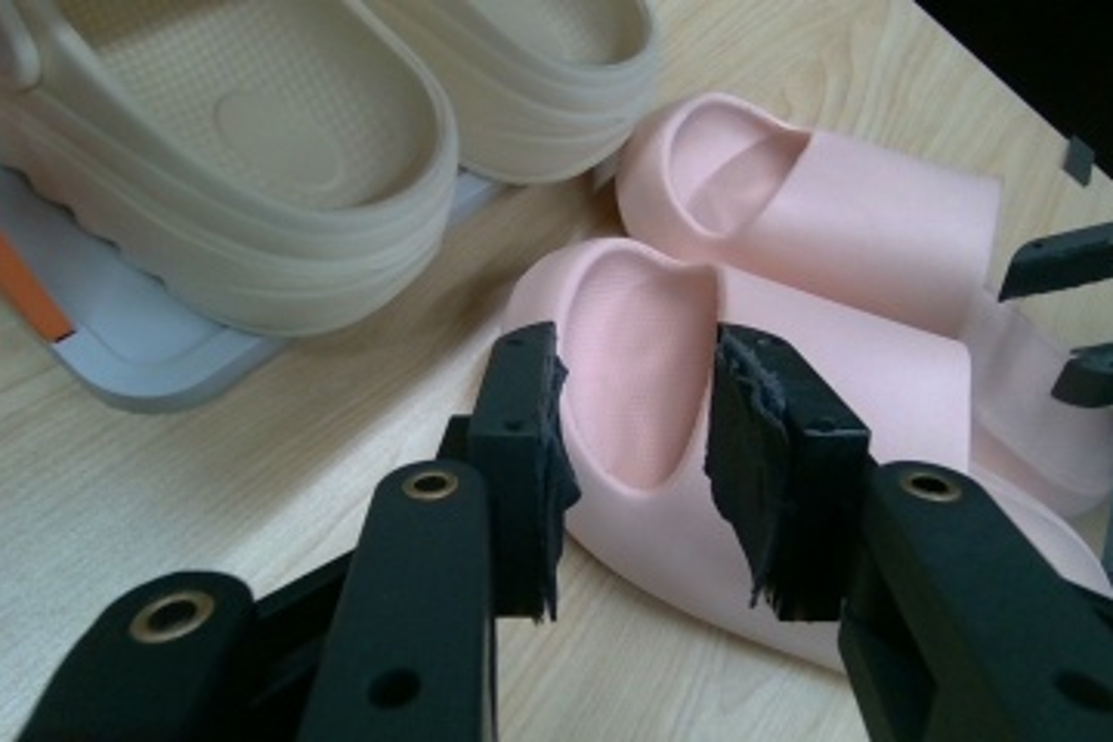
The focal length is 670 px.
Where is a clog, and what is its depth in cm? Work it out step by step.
Pixel: (233, 128)
Endpoints: (17, 166), (456, 166)
Size in the image = 456 - 17 = 439 px
Actual size ≈ 11.8 cm
Depth = focal length * actual size / size in the image = 670 * 11.8 / 439 = 18.0 cm
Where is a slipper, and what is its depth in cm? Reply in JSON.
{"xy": [808, 208], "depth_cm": 23.2}
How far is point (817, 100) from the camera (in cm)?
37.0
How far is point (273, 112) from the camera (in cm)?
19.0
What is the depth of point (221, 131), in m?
0.18
